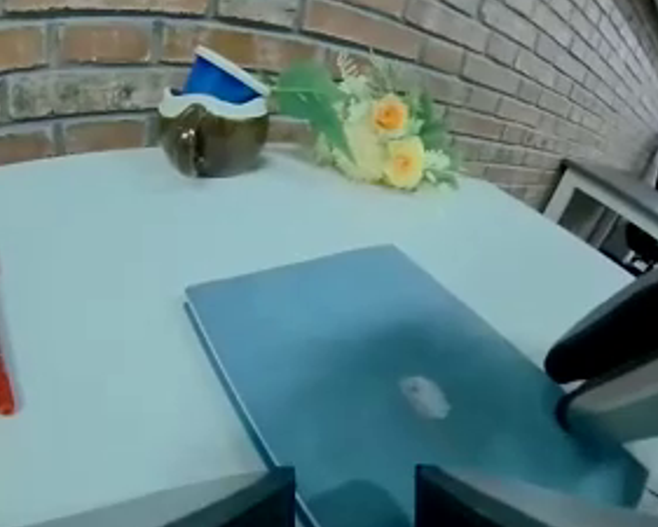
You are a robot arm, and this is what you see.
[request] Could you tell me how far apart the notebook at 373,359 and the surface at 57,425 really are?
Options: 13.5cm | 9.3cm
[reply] 13.5cm
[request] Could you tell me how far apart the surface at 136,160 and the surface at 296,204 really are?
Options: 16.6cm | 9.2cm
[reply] 16.6cm
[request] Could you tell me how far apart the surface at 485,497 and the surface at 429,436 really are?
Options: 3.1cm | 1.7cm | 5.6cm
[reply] 5.6cm
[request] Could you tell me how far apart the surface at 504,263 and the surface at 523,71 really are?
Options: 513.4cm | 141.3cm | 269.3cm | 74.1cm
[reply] 74.1cm
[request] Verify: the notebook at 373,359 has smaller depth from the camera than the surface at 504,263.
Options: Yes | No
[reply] Yes
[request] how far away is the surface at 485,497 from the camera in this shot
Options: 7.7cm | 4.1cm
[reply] 7.7cm
